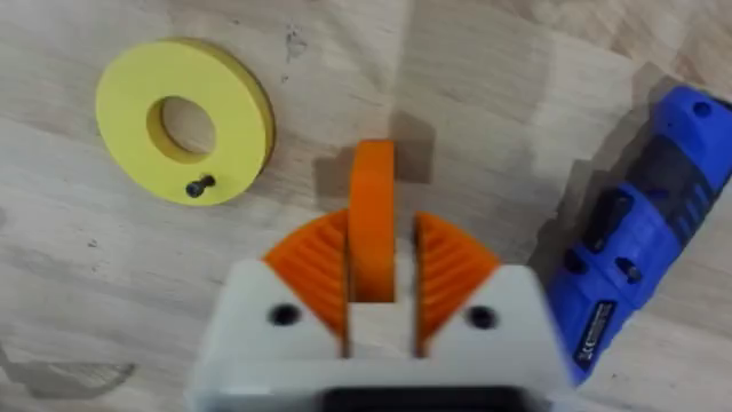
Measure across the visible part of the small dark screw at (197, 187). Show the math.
Physical size: about 1.6 cm
Endpoints: (187, 195), (212, 176)
Size in the image = sqrt((212 - 187)^2 + (195 - 176)^2) = 31 px
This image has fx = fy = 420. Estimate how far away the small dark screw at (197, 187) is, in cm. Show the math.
Depth = focal length * physical size / size in the image = 420 * 1.6 / 31 = 21.7 cm
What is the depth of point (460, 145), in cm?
23.4
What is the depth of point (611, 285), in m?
0.224
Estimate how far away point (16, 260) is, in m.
0.285
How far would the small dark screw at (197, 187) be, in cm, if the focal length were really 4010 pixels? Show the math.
Depth = focal length * physical size / size in the image = 4010 * 1.6 / 31 = 207.0 cm
